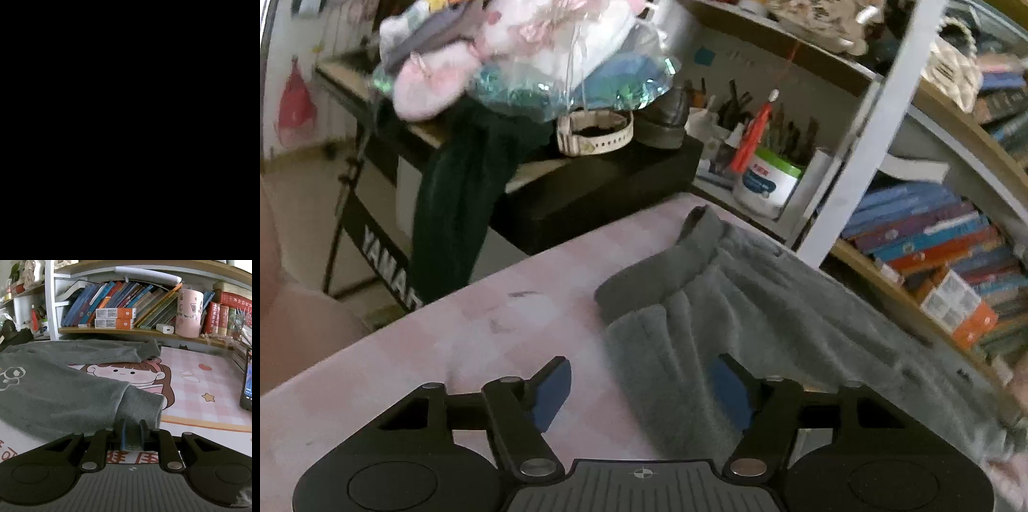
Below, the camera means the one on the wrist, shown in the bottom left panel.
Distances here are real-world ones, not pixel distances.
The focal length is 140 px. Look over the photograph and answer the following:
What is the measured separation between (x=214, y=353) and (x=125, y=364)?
12.44 inches

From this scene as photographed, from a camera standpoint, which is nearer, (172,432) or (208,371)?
(172,432)

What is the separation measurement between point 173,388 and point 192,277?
0.529m

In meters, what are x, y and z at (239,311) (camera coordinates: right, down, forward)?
(0.405, -0.273, 0.350)

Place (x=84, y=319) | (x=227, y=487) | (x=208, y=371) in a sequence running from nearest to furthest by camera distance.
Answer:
(x=227, y=487) < (x=208, y=371) < (x=84, y=319)

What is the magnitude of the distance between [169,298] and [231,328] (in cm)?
28.7

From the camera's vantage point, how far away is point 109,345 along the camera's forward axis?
39.8cm

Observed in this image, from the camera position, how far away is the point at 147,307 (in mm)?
474

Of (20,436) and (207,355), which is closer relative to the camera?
(20,436)

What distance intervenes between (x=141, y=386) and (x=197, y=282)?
0.552 meters

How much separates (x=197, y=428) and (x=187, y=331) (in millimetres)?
345

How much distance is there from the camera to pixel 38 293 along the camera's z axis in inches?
28.16

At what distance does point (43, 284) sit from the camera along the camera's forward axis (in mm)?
497

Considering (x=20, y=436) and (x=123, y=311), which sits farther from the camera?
(x=123, y=311)

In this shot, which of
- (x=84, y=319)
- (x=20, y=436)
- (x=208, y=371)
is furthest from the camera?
(x=84, y=319)

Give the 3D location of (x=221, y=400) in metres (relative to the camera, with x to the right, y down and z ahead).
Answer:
(0.164, 0.024, 0.210)

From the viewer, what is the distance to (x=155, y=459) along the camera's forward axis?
0.435 ft

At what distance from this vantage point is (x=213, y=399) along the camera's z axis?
21.4 centimetres

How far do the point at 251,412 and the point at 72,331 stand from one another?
2.078ft

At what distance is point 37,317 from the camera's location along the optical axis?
0.717 meters

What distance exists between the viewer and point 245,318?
0.335 metres

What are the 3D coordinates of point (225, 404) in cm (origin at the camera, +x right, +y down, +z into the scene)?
(16.7, 3.0, 20.2)

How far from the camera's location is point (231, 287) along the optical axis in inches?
12.48
